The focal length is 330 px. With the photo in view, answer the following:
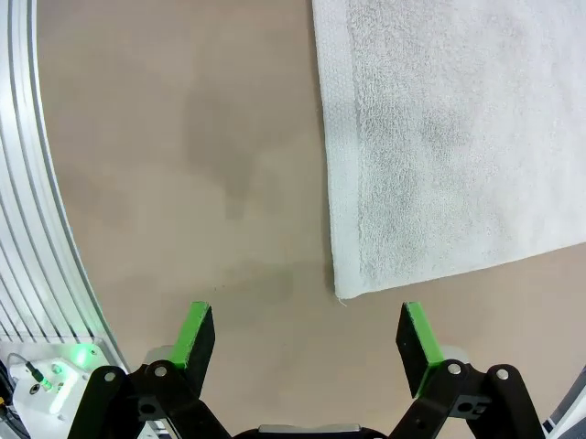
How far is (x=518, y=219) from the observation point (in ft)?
0.67

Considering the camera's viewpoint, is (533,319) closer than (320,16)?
No

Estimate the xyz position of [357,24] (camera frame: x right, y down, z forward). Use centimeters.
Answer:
(3.2, -10.2, 14.3)

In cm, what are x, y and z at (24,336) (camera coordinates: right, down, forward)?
(-40.3, 16.3, 35.6)

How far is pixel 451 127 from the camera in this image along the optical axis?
0.17 meters

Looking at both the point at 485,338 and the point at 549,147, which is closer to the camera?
the point at 549,147

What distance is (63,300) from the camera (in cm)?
34.2

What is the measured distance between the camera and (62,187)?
15.8cm

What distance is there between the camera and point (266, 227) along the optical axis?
183 mm

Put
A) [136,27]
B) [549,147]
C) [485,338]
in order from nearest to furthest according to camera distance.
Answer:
[136,27] < [549,147] < [485,338]

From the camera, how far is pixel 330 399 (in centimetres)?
25.3

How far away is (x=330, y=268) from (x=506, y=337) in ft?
0.67

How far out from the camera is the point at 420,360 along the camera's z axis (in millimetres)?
100

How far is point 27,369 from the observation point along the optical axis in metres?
0.33

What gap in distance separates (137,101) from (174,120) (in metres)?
0.02

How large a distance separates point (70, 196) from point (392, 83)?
0.624 feet

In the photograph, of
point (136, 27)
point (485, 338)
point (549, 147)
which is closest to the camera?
point (136, 27)

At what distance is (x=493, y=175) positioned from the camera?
0.610 feet

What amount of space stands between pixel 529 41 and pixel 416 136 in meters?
0.11

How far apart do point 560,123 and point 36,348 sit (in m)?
0.65

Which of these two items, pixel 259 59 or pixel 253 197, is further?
pixel 253 197

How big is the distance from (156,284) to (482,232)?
8.52 inches

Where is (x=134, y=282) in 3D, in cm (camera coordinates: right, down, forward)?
(-9.9, 3.4, 18.7)
